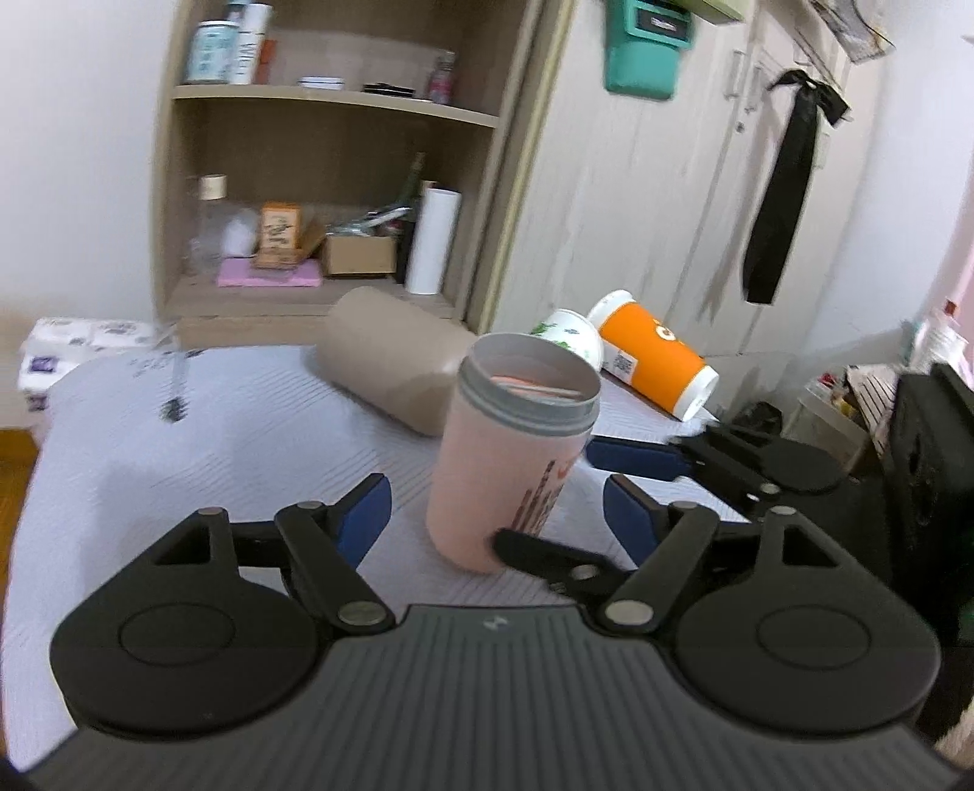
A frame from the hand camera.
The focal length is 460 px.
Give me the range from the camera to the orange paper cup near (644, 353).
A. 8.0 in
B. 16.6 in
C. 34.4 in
B
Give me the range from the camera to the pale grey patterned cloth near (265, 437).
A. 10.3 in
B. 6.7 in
A
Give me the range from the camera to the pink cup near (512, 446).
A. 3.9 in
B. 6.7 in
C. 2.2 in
B
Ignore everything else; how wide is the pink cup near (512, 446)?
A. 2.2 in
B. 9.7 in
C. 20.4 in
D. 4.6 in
A
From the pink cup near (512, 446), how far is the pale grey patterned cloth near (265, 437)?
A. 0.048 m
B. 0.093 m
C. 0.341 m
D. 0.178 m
D
